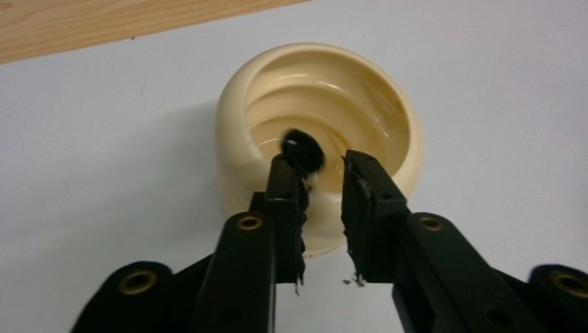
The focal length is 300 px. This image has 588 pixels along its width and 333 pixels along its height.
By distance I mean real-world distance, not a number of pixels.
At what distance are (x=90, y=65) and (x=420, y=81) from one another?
29.1 centimetres

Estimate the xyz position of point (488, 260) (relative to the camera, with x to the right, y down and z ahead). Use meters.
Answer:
(0.151, 0.073, 0.232)

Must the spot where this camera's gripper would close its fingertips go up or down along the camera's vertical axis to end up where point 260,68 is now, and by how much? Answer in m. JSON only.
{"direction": "up", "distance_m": 0.053}

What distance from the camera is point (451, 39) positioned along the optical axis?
332mm

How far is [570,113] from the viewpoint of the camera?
322mm

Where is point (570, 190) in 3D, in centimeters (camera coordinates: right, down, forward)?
(25.7, 2.2, 27.8)

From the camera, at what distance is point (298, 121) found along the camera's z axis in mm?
208

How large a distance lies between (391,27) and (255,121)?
0.713 ft

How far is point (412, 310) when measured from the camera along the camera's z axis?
7.0 centimetres

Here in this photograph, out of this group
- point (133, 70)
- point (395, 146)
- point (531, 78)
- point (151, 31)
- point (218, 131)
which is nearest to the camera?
point (218, 131)

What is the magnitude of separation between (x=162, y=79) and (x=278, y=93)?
11.7 cm

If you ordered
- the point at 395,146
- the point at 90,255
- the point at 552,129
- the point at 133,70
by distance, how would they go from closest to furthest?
1. the point at 395,146
2. the point at 90,255
3. the point at 133,70
4. the point at 552,129

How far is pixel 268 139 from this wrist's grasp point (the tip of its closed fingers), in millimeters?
112

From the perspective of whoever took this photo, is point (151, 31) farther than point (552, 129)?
No

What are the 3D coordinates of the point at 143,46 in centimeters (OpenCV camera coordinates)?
(-12.6, -10.1, 25.0)

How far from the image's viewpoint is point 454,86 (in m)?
0.302

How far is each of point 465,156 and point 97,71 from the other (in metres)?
0.316

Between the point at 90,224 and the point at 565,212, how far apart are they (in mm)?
378

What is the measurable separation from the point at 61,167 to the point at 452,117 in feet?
1.056

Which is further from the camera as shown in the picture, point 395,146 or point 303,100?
point 303,100

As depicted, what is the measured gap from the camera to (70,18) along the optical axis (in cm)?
27.2

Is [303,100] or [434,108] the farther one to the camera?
[434,108]

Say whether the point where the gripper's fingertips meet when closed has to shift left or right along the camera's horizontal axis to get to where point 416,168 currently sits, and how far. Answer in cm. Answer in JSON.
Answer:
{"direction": "right", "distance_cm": 4.7}

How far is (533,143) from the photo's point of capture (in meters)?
0.293

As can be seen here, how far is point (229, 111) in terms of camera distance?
0.424 ft

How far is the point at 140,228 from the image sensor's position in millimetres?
193

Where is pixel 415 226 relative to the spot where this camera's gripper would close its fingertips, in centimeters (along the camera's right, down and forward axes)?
(1.9, 0.7, -4.2)
